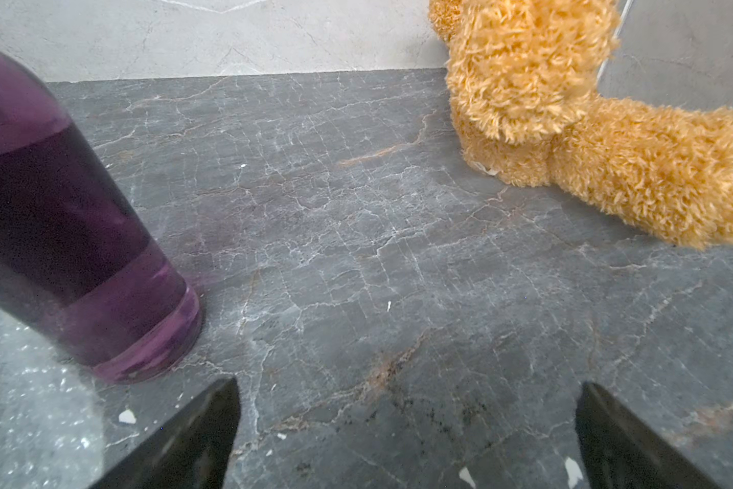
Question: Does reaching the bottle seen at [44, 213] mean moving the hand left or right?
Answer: left

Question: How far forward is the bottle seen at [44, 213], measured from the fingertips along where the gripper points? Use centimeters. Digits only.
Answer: 3

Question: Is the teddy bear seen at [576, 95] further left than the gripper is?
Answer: No.

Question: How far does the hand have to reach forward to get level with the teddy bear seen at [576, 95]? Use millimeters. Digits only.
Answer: 78

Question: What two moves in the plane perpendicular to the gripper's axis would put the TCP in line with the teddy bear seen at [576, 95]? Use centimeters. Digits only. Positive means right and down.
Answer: (6, -6)

